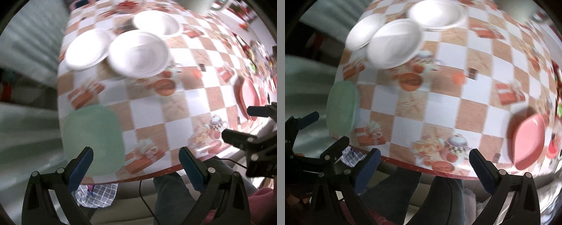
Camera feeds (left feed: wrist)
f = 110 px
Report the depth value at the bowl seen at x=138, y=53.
239 millimetres.
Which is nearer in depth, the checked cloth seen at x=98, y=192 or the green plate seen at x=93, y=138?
The green plate.
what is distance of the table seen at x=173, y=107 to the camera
232 millimetres.
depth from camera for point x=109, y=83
240 millimetres.
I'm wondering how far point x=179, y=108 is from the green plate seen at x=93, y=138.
213 millimetres.
